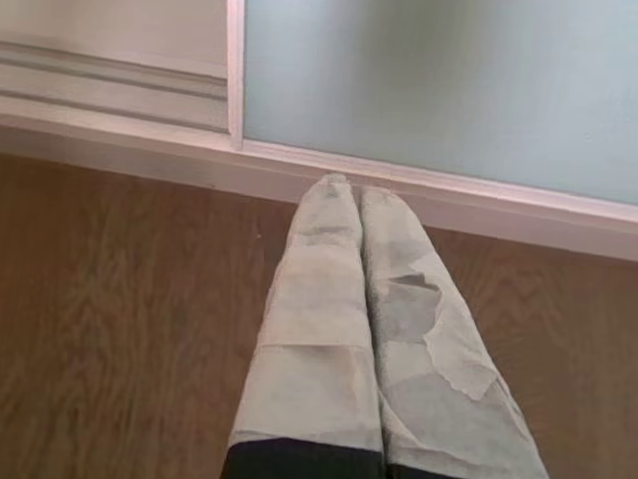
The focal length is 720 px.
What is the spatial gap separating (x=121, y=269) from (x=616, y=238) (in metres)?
0.543

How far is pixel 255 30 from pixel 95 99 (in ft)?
0.851

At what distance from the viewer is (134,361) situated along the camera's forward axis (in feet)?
2.368

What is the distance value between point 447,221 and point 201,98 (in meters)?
0.304

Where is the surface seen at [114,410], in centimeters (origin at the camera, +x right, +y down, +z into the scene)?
(-20.3, 16.9, 69.9)

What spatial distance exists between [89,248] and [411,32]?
0.415 meters

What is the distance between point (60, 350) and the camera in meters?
0.717

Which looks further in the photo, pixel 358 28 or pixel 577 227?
pixel 577 227

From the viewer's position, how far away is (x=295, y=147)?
2.418 feet

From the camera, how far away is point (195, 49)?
2.632 feet

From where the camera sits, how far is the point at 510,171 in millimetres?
722

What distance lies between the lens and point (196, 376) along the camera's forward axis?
2.372ft

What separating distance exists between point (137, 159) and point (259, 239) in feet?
0.527

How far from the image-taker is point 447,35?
0.563 metres

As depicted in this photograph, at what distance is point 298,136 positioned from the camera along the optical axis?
718 millimetres

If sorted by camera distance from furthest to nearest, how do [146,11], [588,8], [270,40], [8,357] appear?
1. [146,11]
2. [8,357]
3. [270,40]
4. [588,8]

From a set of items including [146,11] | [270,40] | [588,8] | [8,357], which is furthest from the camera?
[146,11]

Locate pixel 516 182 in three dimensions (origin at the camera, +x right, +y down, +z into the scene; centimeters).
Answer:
(20.1, -5.8, 73.9)

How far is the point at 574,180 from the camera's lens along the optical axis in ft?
2.356

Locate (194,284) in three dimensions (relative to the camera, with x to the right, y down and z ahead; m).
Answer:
(-0.134, 0.048, 0.764)

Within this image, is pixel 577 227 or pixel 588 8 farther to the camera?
pixel 577 227

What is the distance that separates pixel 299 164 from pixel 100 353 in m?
0.283

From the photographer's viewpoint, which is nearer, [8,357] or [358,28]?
[358,28]
